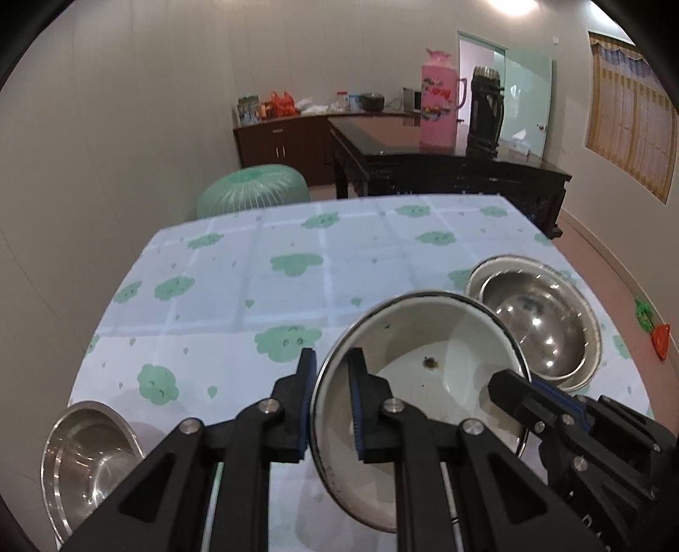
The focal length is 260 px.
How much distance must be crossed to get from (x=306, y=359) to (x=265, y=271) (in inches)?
9.72

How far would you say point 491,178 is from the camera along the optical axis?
69.8cm

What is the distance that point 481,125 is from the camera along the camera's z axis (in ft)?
2.153

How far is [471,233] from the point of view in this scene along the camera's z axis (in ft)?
1.222

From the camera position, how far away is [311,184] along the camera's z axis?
97.03 inches

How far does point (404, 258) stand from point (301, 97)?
8.702 ft

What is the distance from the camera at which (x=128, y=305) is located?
1.014 ft

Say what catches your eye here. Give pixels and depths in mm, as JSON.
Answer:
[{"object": "dark wooden desk", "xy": [446, 166], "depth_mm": 664}, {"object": "green-covered stool", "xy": [253, 187], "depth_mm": 998}, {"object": "black flask", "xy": [486, 113], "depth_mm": 613}, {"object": "pink flask", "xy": [439, 111], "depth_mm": 644}]

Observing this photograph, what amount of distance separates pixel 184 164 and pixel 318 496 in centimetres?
145.9

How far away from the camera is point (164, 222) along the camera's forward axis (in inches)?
35.77

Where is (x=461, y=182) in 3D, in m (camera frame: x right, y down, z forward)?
(0.415, -0.344, 0.704)

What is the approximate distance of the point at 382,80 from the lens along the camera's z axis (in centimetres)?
204.9

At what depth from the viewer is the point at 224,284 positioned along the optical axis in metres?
0.323

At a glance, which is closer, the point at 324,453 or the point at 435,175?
the point at 324,453

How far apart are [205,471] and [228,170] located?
2.215 metres

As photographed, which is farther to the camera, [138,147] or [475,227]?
[138,147]

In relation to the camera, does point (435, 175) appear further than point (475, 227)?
Yes

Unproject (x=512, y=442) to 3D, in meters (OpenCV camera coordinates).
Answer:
(0.087, 0.073, 0.086)
